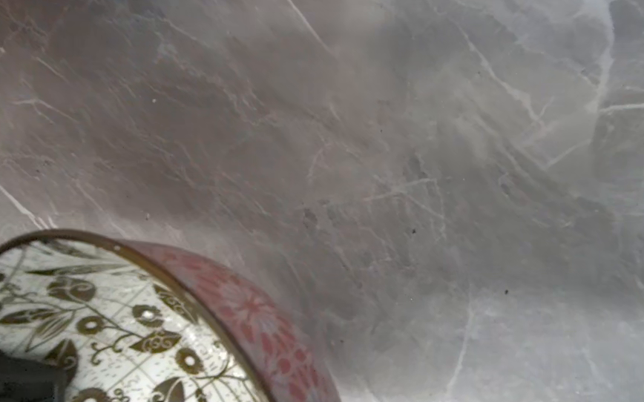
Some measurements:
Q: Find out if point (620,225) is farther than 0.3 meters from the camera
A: no
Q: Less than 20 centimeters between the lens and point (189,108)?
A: no
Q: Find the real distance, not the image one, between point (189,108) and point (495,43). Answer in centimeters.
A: 14.1
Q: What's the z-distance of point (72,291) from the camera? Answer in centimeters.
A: 13.7
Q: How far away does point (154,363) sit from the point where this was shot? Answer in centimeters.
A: 15.9
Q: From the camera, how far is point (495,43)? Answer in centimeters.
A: 20.6
